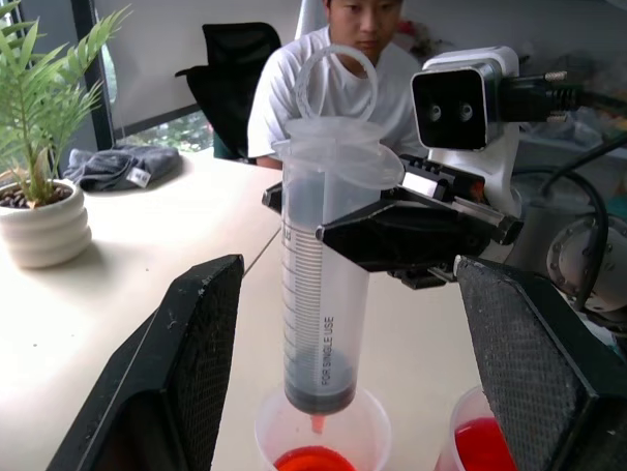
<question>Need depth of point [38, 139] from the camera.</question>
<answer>Looks like 41.3 cm.</answer>
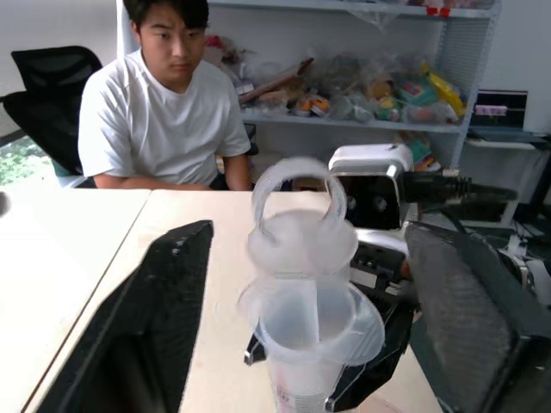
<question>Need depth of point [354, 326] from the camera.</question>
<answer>Looks like 11.8 cm.</answer>
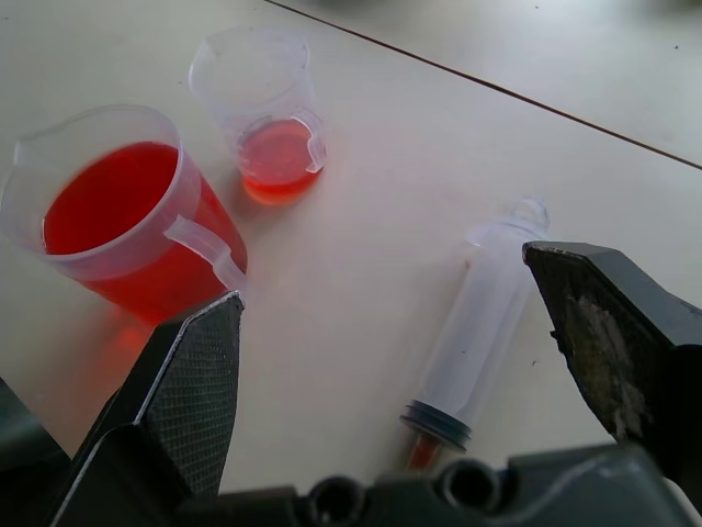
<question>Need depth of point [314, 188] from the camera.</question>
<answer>Looks like 29.5 cm.</answer>
